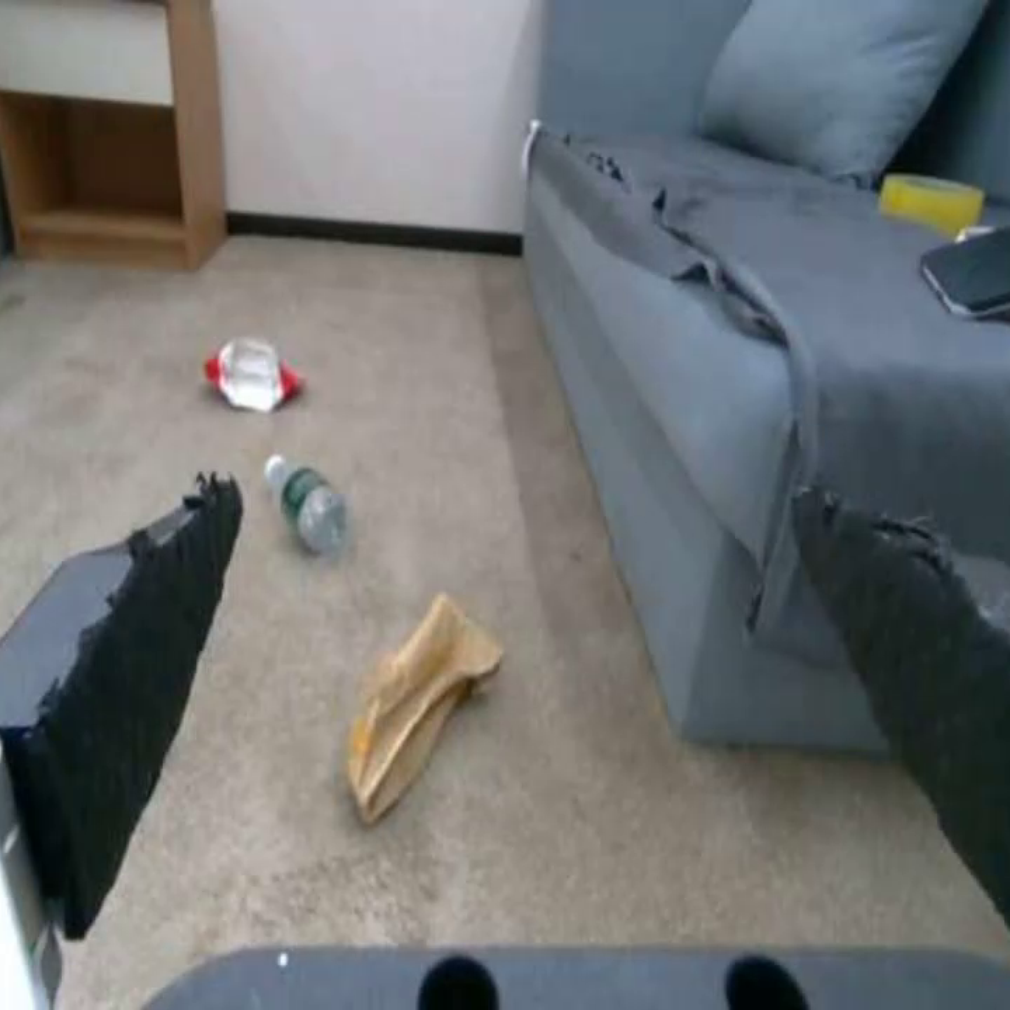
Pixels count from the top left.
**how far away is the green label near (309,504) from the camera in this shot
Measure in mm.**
The camera is 802 millimetres from the green label near (309,504).

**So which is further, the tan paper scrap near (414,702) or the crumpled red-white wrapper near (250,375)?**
The crumpled red-white wrapper, it's more distant.

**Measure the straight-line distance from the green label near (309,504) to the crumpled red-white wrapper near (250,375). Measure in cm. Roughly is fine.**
Straight line: 38 centimetres.

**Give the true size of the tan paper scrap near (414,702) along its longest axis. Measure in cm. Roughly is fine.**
My estimate is 18 centimetres.

